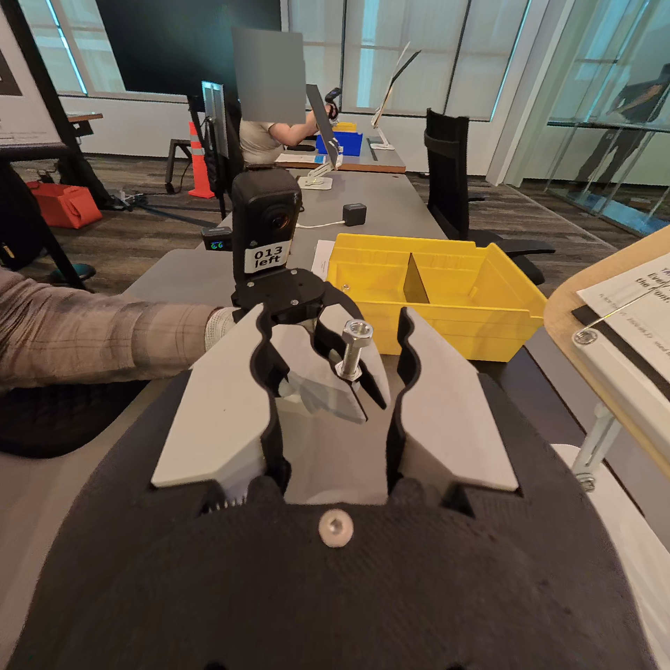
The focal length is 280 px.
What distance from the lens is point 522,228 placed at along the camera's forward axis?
301.3cm

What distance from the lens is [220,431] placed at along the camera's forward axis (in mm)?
71

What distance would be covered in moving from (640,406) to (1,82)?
0.90 meters

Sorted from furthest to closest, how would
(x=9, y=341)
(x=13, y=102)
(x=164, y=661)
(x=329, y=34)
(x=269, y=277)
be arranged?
(x=329, y=34)
(x=13, y=102)
(x=9, y=341)
(x=269, y=277)
(x=164, y=661)

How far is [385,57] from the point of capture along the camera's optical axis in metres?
3.85

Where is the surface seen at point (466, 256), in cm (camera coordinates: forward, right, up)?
(51.5, 24.0, 14.4)

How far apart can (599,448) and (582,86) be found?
576.4 cm

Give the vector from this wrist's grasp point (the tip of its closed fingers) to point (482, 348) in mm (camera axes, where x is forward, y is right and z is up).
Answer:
(248, 210, -34)

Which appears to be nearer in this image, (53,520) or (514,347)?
(53,520)

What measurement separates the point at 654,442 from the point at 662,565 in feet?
0.65

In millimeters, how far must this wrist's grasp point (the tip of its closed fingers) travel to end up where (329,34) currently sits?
5343

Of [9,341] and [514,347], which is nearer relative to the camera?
[9,341]

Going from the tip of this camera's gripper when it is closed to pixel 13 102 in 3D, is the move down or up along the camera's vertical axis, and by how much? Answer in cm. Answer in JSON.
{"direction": "up", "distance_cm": 38.2}

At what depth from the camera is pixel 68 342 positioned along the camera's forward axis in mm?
292

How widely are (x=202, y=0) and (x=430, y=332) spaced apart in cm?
404.1

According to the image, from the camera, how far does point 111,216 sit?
2.80 metres

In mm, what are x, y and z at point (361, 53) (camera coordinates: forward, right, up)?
(3845, 360, 3845)

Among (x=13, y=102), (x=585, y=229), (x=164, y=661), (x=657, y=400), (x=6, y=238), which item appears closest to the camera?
(x=164, y=661)

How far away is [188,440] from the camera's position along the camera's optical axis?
0.226 ft

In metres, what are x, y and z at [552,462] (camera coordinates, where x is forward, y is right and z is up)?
(0.065, 0.050, -0.029)

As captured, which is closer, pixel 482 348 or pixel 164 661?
pixel 164 661

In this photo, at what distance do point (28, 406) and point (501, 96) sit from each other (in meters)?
5.77

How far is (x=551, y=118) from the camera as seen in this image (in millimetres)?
4014

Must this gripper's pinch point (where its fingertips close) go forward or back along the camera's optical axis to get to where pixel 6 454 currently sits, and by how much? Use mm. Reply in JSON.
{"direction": "forward", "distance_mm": 135}

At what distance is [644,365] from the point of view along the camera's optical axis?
17.1 cm

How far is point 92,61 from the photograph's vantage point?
3.92 metres
